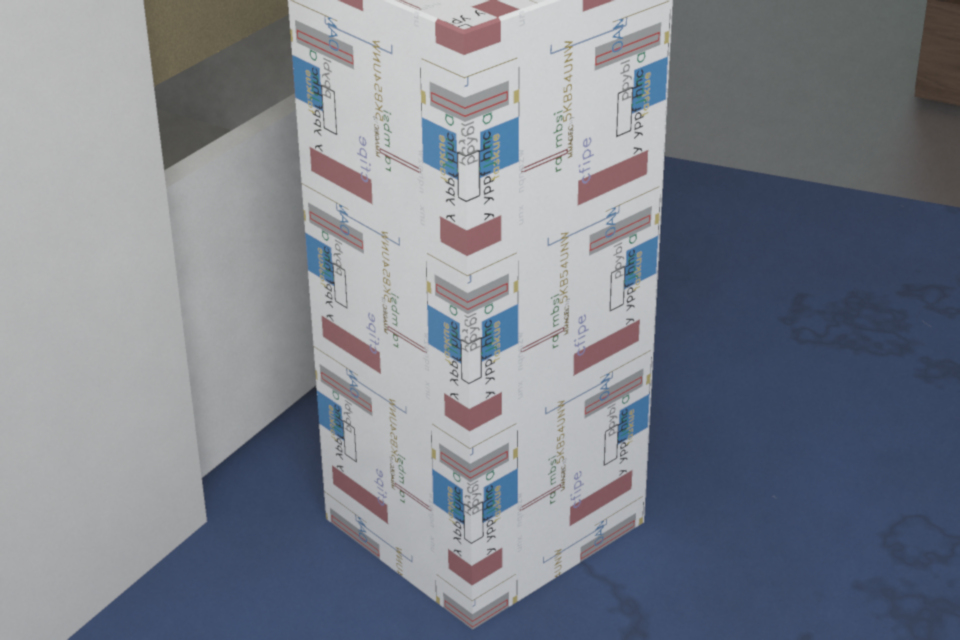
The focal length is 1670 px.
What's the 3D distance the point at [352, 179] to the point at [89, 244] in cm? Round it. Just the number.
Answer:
7
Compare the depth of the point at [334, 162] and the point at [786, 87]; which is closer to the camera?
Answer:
point at [334, 162]
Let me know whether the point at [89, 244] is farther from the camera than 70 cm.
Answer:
no
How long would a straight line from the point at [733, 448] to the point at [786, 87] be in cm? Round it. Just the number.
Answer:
204
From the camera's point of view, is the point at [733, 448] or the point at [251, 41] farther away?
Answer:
point at [251, 41]
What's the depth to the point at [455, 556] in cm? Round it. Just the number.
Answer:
48
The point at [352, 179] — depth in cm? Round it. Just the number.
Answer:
45
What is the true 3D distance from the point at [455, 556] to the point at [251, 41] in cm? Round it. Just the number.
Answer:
32
